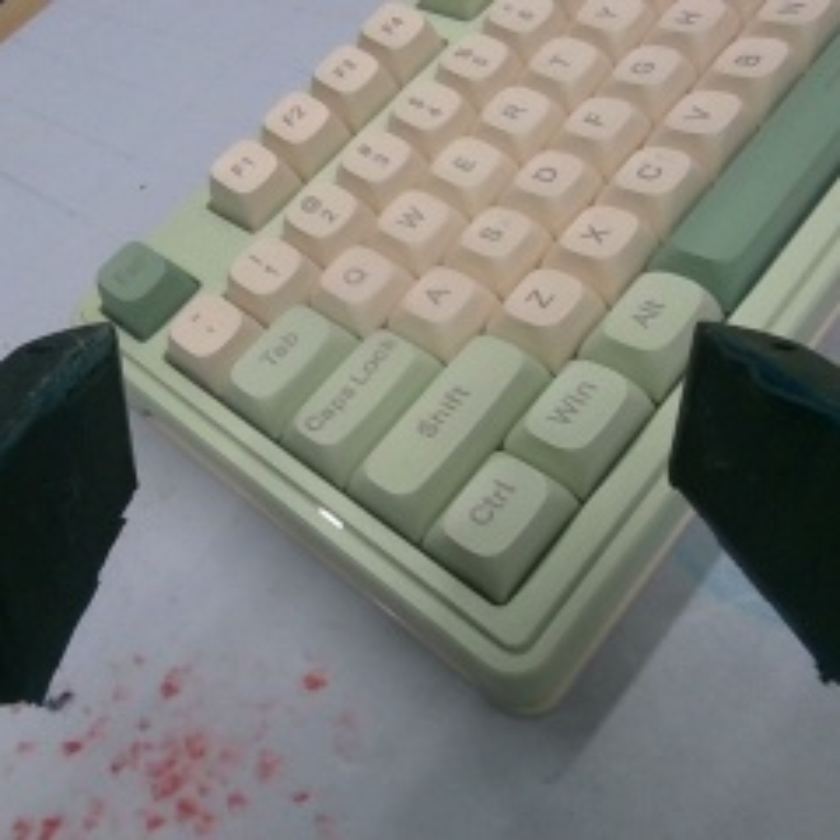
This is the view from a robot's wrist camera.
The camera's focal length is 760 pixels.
<question>Left or right: which way does the green space bar travel to reach the Ctrl key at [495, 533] in this shot?</question>
<answer>left</answer>
<question>As the camera sees it, how much left or right, up or down, and forward or back does the Ctrl key at [495, 533] need to travel to get to the keyboard at [547, 180]?</question>
<answer>right by 0.7 in, up by 2.8 in, forward by 1.5 in</answer>
<question>Toward the green space bar, does the Ctrl key need to move up or down in the image?</question>
<answer>up</answer>
